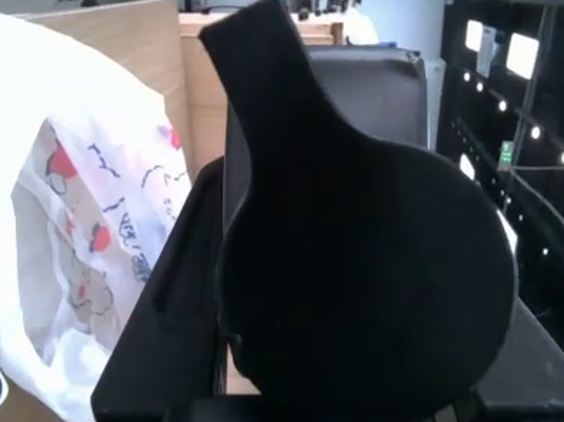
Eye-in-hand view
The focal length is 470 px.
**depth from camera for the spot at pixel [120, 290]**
Approximately 47.4 centimeters.

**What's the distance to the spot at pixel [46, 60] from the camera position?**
It's roughly 32.4 centimeters from the lens.

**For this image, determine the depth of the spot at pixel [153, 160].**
It's 42.0 centimeters away.

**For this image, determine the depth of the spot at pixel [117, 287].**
Maybe 47.1 centimeters.

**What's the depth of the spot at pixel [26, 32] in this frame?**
30.8 centimeters.

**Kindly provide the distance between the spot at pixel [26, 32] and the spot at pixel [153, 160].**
They're about 14.7 centimeters apart.

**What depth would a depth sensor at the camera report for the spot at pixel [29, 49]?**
31.0 centimeters or so.

